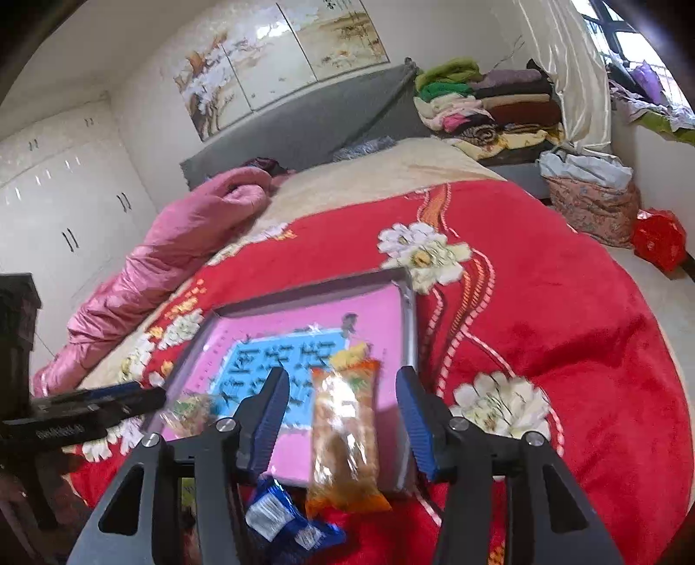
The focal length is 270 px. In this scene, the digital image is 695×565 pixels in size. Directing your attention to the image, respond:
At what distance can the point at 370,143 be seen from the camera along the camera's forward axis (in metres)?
1.478

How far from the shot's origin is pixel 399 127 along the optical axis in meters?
1.579

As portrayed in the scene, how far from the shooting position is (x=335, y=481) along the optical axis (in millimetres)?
118

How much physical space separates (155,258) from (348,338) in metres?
0.742

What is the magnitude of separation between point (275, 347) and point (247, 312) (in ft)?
0.329

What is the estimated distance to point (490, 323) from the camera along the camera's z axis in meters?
0.204

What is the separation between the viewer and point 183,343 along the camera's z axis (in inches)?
14.52

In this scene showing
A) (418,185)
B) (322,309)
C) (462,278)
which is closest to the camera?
(462,278)

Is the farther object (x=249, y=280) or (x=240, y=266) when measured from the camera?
(x=240, y=266)

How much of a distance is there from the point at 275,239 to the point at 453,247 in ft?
1.423

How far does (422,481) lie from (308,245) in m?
0.452

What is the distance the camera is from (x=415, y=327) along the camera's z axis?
8.22 inches

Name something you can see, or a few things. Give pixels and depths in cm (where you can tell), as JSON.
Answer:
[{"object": "blue packet", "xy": [282, 517], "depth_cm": 11.6}, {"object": "long orange packet", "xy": [343, 430]}]

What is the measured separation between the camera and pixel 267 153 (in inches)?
71.94

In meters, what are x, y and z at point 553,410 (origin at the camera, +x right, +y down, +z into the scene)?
(0.148, 0.075, 0.134)

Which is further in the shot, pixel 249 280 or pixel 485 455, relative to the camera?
pixel 249 280

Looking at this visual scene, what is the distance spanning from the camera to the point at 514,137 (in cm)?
104.1

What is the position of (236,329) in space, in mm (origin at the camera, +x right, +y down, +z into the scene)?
(-155, 36, 361)
